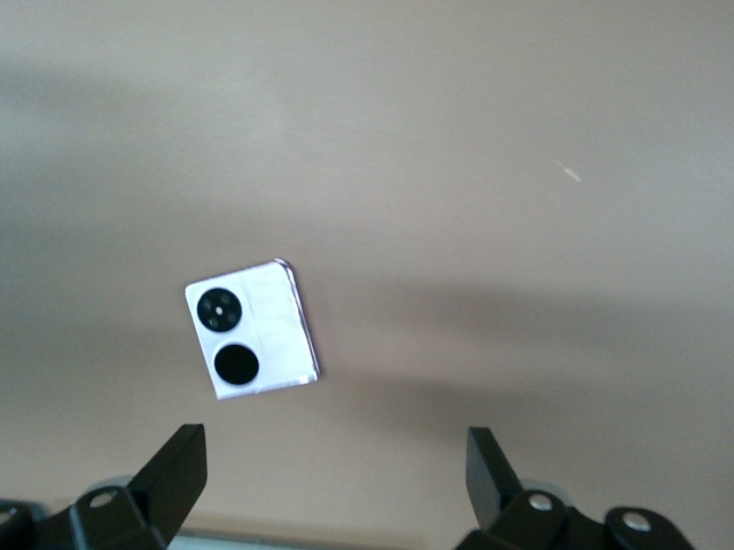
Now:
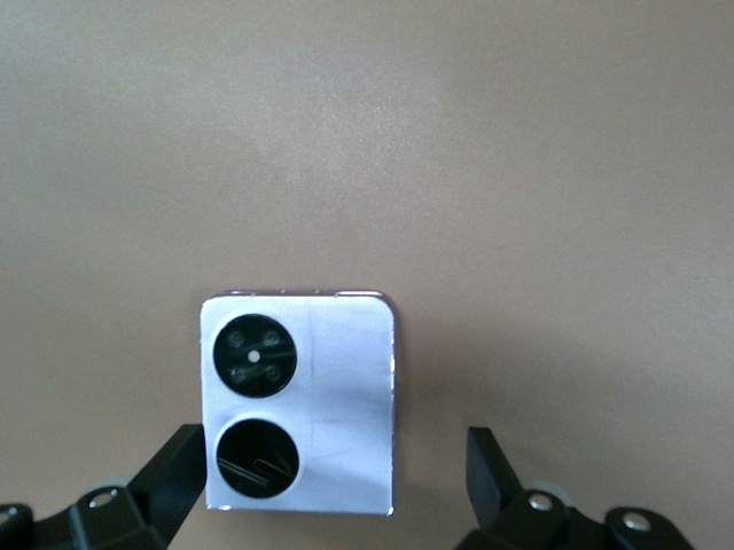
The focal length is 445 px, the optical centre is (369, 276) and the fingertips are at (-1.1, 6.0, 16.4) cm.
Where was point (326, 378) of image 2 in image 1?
[260, 313]
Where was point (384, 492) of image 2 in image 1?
[310, 366]
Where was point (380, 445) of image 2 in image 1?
[300, 340]
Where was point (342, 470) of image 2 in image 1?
[283, 359]
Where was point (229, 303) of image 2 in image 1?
[199, 285]
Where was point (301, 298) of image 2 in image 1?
[235, 273]
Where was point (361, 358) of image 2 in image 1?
[276, 298]
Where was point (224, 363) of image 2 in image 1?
[205, 318]
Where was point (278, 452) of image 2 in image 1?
[245, 358]
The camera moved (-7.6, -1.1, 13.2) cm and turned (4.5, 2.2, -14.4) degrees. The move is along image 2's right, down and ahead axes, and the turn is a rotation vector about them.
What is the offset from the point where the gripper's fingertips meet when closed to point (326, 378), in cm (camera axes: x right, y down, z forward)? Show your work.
Match in image 1: (260, 313)
Lens distortion: small
With the camera's turn undone = (260, 313) rotated by (-4.5, -2.2, 14.4) degrees = (231, 318)
Parallax in x = 231 - 326 = -95 px
Pixels from centre = 231 - 369 = -138 px
Depth = (focal length * move right - pixels from centre * move ahead) / parallax = (445 * (-7.6) - (-138) * 13.2) / (-95) = (-3382 - (-1821.6)) / (-95) = -1560.4 / (-95) = 16.4 cm
Right of the camera = (x - centre x) * depth / focal length = (326 - 369) * 16.4 / 445 = -1.6 cm
Down from the camera = (y - centre y) * depth / focal length = (378 - 276) * 16.4 / 445 = 3.8 cm
From the fingertips = (right, down, depth) - fingertips = (-1.6, 3.8, 16.4) - (-1.1, 6.0, 16.4) = (-0.5, -2.2, 0.0) cm
Would the fingertips close on that exact spot? no
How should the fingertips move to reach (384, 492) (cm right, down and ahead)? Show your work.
Match in image 1: (310, 366)
Lens distortion: small
With the camera's turn undone = (310, 366) rotated by (-4.5, -2.2, 14.4) degrees = (266, 383)
Parallax in x = 266 - 384 = -118 px
Pixels from centre = 266 - 369 = -103 px
Depth = (focal length * move right - pixels from centre * move ahead) / parallax = (445 * (-7.6) - (-103) * 13.2) / (-118) = (-3382 - (-1359.6)) / (-118) = -2022.4 / (-118) = 17.1 cm
Right of the camera = (x - centre x) * depth / focal length = (384 - 369) * 17.1 / 445 = 0.6 cm
Down from the camera = (y - centre y) * depth / focal length = (492 - 276) * 17.1 / 445 = 8.3 cm
From the fingertips = (right, down, depth) - fingertips = (0.6, 8.3, 17.1) - (-1.1, 6.0, 16.4) = (1.7, 2.3, 0.7) cm
Would the fingertips close on that exact spot? no
